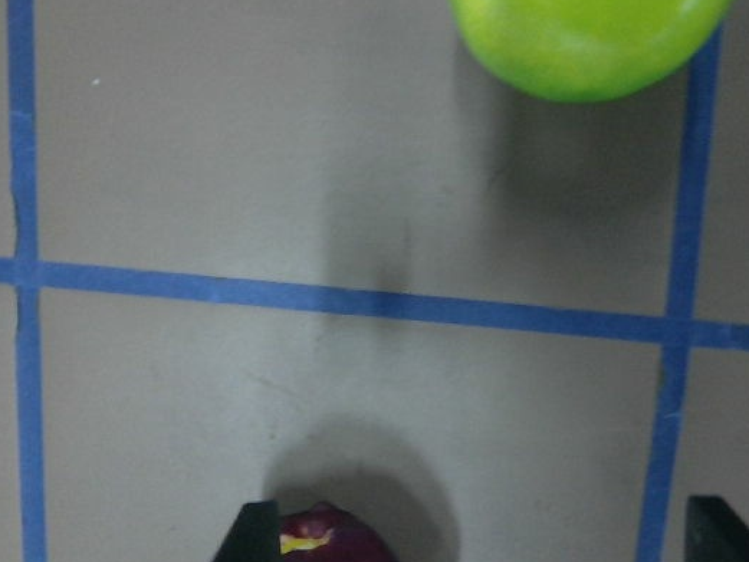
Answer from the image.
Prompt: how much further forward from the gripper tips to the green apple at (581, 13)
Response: Approximately 0.021 meters.

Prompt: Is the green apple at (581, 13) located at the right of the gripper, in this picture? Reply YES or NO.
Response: YES.

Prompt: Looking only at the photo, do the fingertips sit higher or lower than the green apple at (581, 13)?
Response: Lower.

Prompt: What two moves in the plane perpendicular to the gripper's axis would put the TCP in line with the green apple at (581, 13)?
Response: 0.026 meters right; 0.121 meters up.

